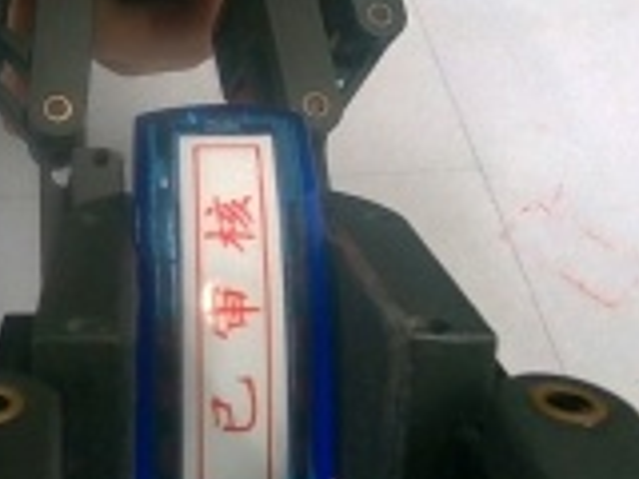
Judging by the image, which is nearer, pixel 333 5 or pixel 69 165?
pixel 69 165

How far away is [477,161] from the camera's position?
0.340 metres

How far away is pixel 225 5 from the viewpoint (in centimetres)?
17.9

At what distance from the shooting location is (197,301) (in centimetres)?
8.7

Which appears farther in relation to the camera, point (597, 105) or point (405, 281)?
point (597, 105)

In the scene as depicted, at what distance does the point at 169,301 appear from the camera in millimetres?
87

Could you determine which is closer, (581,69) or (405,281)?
(405,281)

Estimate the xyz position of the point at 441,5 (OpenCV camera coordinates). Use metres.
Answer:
(0.051, -0.103, 0.396)

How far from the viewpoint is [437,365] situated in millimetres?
77

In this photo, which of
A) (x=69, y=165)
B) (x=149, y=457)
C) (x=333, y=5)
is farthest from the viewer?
(x=333, y=5)

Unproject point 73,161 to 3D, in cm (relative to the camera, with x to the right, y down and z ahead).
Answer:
(-4.0, -1.3, 13.9)

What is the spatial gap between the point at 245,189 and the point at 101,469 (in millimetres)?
33

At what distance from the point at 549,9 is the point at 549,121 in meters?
0.070

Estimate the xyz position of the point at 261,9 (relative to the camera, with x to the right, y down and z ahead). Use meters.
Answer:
(-0.011, -0.042, 0.159)

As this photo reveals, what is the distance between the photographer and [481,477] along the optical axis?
0.077m

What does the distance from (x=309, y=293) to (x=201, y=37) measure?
0.125 metres

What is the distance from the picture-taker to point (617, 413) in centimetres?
7.6

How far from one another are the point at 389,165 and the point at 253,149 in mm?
243

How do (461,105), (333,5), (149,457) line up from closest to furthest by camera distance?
1. (149,457)
2. (333,5)
3. (461,105)

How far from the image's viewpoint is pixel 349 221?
98mm

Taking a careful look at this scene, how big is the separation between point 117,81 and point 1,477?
30.3cm

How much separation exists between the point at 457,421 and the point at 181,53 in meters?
0.145

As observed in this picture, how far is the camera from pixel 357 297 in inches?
3.38
